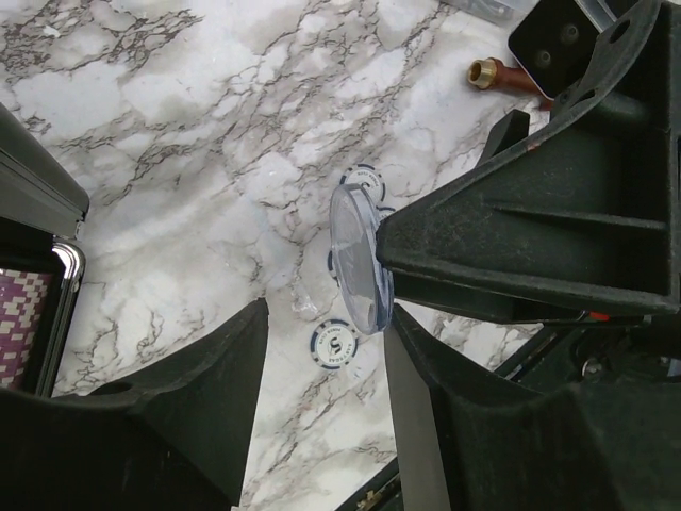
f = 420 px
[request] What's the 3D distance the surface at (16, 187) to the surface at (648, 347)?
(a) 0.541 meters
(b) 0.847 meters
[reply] a
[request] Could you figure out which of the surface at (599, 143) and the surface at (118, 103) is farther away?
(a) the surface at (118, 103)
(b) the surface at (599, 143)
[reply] a
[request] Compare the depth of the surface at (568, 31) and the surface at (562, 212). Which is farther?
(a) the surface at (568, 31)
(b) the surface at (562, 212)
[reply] a
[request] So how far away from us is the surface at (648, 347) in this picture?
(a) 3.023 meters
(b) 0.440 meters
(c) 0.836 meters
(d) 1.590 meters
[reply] b
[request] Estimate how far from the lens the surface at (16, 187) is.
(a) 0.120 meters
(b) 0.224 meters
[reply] a
